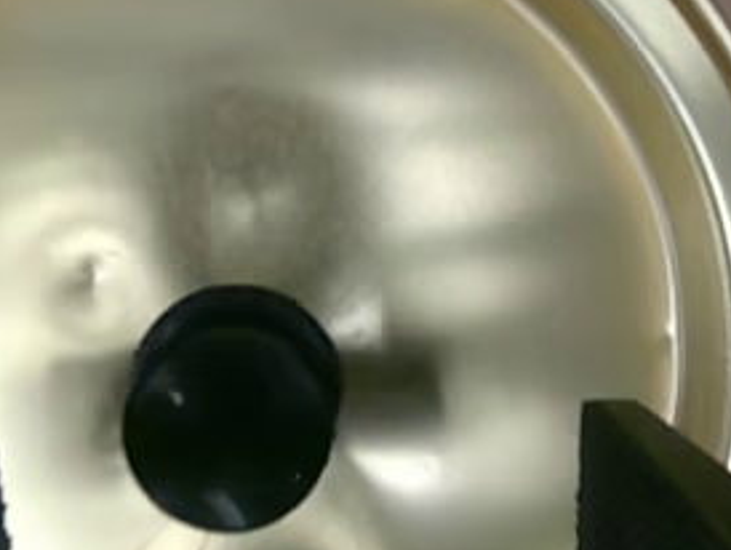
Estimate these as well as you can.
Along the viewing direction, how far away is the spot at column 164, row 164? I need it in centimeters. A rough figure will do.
around 15cm

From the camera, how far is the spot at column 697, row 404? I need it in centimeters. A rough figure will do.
around 16cm

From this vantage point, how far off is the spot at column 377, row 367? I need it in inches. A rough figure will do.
around 6in

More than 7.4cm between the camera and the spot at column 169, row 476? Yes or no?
yes

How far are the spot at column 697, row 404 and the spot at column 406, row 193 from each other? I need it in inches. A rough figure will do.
around 2in

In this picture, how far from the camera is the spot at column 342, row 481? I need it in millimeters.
around 153mm

